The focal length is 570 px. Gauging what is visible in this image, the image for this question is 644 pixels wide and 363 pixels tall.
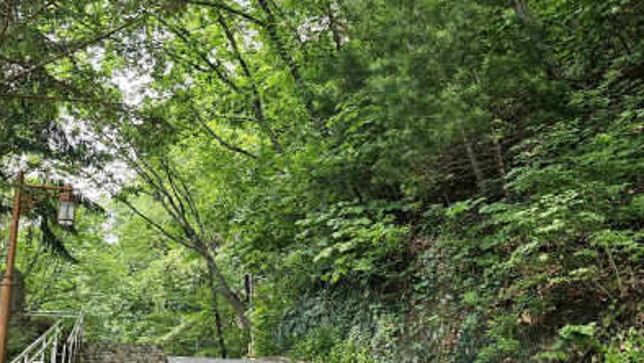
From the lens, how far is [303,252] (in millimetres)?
11825

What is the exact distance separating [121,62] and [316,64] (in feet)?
14.2

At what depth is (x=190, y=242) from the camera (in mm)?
19501

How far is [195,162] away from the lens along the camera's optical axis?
1903 centimetres

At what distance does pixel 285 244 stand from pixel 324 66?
4.83 meters

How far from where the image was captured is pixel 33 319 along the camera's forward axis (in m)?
14.0

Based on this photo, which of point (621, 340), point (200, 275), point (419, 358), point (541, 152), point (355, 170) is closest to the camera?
point (621, 340)

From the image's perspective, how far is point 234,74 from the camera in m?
17.6

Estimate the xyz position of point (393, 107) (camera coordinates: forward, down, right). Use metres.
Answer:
(8.70, -1.08, 0.99)

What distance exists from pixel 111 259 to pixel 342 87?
57.1ft

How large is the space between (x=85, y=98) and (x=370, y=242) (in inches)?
233

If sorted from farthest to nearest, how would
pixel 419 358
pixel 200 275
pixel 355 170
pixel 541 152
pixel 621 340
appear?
pixel 200 275 > pixel 355 170 > pixel 419 358 > pixel 541 152 > pixel 621 340

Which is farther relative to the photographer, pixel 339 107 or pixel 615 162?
pixel 339 107

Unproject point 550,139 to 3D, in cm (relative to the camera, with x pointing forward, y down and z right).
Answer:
(808, -53, 290)

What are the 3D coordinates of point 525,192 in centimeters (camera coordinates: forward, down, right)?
(856, 16, 277)

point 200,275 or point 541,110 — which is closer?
point 541,110

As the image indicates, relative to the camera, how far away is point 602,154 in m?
6.84

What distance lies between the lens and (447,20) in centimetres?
883

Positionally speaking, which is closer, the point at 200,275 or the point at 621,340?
the point at 621,340

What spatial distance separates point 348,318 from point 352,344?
74 centimetres

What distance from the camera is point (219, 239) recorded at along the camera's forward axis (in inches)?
842

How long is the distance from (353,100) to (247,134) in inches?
325

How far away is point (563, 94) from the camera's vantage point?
29.6ft
